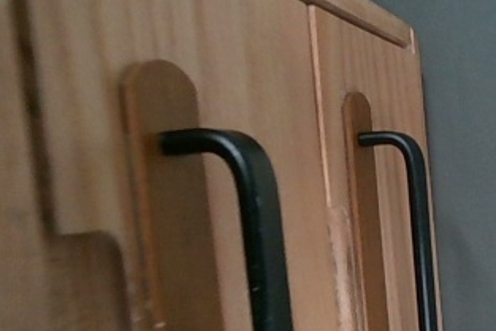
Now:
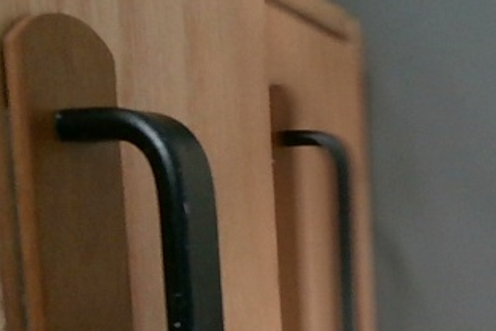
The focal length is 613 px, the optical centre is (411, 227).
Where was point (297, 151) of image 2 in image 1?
[373, 150]
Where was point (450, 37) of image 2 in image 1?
out of view
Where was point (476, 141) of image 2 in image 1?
out of view
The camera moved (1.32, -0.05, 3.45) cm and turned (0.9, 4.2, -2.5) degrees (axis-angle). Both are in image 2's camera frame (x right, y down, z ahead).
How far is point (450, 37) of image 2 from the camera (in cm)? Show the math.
Same point in image 1: out of view, so can't triangulate
Depth by eye ≈ 38.7 cm
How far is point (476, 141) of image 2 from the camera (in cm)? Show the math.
Same point in image 1: out of view, so can't triangulate
Depth by eye ≈ 39.1 cm
